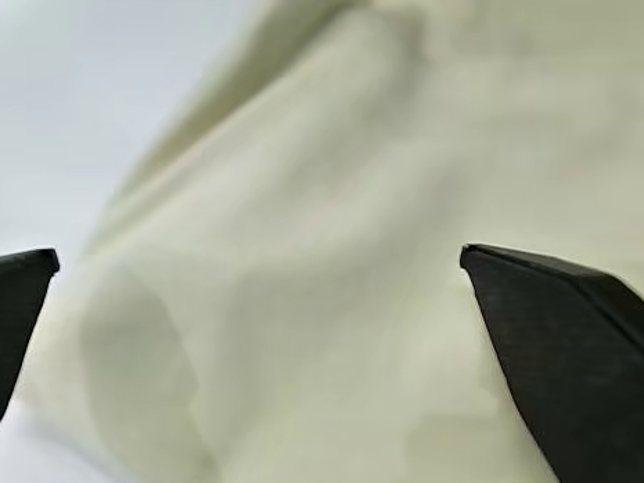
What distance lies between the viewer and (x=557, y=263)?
0.081 m

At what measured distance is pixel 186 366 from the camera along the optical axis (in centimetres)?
11.8

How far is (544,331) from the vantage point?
0.244ft

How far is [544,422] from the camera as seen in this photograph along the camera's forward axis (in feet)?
0.246

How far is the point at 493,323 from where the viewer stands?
3.59 inches

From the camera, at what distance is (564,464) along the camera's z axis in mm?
71

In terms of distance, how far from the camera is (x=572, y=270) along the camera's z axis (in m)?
0.073

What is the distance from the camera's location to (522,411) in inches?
3.21

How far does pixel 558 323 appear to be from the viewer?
0.071 metres
